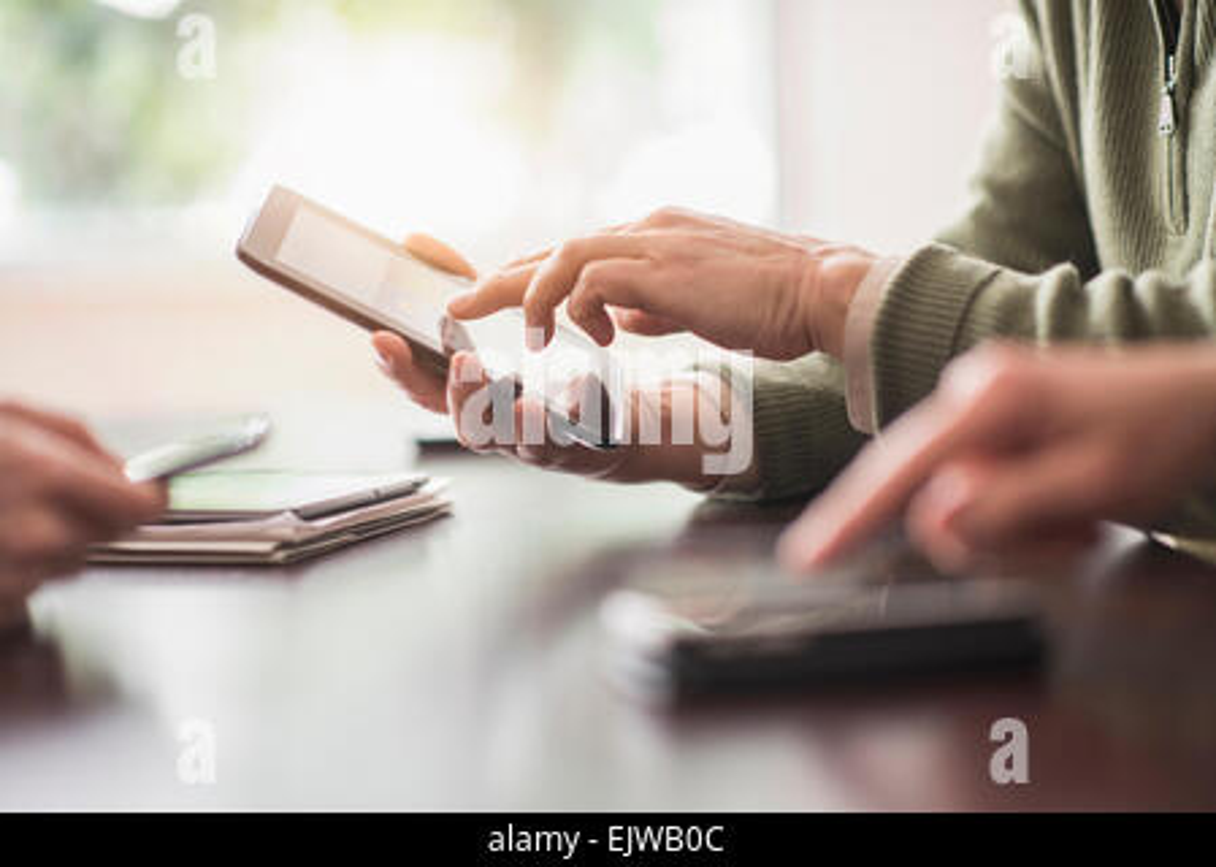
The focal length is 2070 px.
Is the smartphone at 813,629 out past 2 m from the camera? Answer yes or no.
No.
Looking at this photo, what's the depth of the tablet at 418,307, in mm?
883 mm.
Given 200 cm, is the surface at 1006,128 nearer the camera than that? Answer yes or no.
Yes.
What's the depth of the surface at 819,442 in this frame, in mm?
904 mm.
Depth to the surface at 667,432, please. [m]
0.909 m.
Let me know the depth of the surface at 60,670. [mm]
663 mm.
